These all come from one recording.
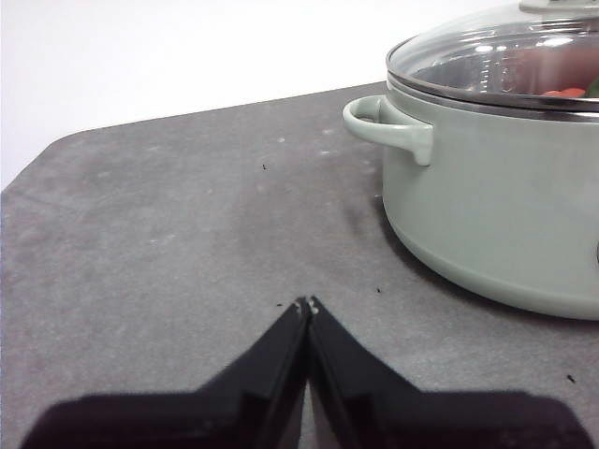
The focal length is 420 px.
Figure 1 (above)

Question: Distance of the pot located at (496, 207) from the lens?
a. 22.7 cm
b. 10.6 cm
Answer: a

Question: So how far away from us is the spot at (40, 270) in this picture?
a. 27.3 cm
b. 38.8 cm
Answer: b

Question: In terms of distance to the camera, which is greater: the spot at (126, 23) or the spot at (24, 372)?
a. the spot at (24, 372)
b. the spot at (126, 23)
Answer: b

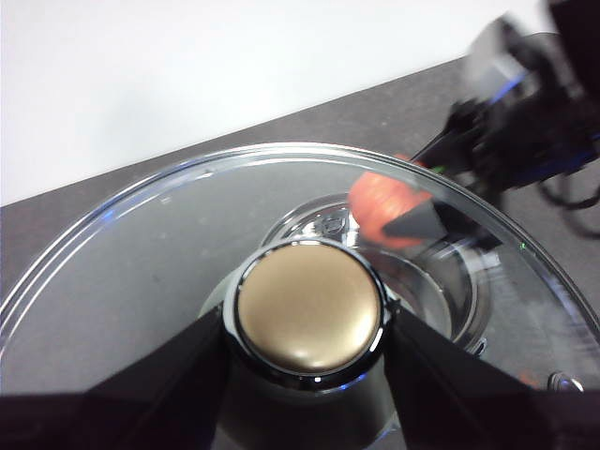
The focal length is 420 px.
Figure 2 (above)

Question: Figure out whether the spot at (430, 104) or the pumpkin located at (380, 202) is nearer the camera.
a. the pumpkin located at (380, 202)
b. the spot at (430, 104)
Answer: a

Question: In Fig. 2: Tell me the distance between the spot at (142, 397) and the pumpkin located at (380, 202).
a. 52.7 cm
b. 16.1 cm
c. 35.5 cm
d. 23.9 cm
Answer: b

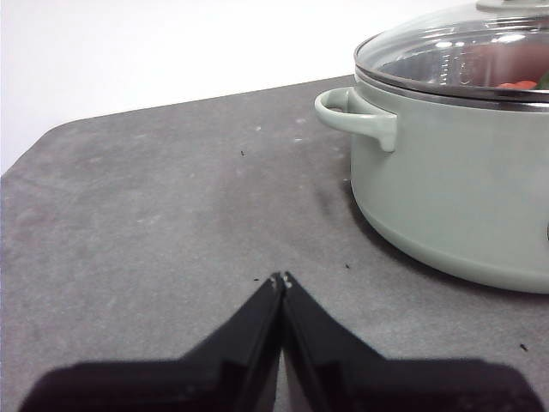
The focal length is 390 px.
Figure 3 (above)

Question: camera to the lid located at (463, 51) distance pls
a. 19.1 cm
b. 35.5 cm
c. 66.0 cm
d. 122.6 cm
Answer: b

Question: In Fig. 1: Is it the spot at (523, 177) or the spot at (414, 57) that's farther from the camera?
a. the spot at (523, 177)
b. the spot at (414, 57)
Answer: b

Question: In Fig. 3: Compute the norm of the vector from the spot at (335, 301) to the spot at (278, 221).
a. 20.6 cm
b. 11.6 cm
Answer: b

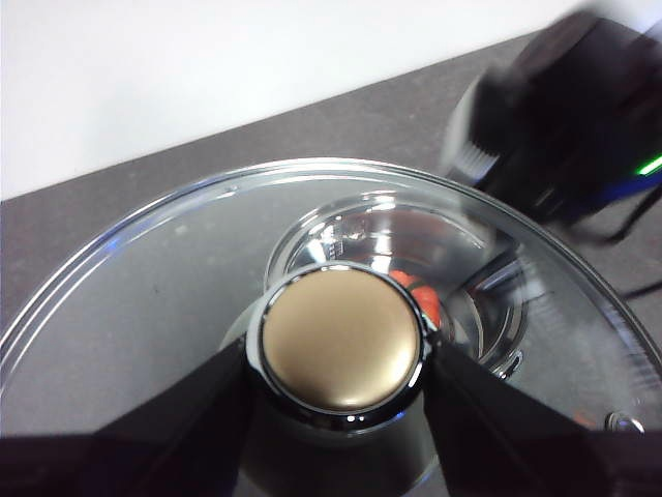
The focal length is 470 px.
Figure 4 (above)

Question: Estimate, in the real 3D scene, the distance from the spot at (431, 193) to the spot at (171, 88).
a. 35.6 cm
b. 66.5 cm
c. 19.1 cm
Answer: b

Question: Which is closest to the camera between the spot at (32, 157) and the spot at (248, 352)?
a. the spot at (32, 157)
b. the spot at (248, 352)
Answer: b

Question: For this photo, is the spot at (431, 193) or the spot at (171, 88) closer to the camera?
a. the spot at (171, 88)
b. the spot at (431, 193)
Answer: b

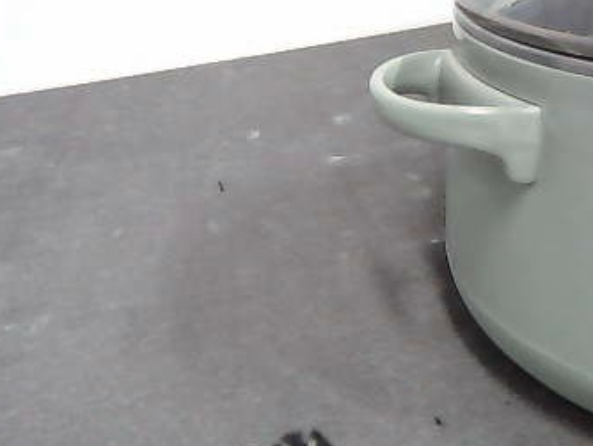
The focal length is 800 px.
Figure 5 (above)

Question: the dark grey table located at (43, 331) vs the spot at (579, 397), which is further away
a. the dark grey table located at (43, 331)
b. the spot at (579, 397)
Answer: a

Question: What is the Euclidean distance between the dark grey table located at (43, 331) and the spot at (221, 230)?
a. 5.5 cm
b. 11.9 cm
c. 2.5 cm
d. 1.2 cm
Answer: b

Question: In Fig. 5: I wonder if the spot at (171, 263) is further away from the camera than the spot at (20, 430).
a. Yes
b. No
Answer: a

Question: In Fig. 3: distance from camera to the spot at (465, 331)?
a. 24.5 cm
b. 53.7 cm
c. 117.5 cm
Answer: a

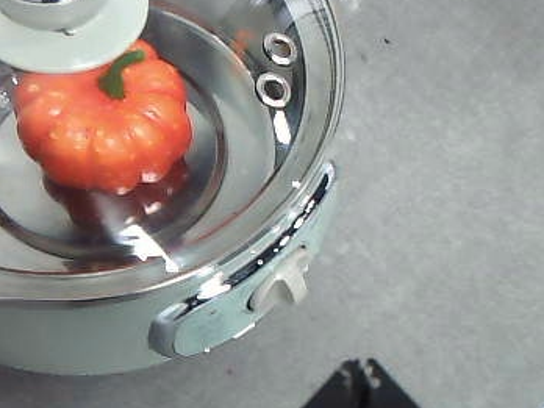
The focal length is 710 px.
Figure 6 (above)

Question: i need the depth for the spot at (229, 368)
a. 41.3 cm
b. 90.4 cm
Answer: a

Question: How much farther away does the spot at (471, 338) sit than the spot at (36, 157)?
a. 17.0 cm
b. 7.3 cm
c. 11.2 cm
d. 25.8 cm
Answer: b

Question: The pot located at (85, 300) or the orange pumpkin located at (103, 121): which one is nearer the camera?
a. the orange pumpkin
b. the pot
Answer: b

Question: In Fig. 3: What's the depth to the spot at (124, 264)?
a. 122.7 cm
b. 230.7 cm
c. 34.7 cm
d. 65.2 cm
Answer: c

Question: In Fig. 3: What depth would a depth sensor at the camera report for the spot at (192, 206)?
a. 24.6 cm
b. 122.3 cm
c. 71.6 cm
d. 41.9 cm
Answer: d

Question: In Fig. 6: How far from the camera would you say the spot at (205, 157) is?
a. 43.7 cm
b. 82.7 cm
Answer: a

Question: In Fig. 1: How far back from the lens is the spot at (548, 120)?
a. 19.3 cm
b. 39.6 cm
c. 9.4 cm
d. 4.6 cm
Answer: a

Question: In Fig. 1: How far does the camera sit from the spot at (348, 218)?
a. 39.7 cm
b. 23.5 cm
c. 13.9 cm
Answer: a

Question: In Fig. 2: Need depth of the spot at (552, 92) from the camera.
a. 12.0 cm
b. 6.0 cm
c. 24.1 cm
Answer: c

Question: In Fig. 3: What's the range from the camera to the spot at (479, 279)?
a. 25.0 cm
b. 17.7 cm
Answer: a

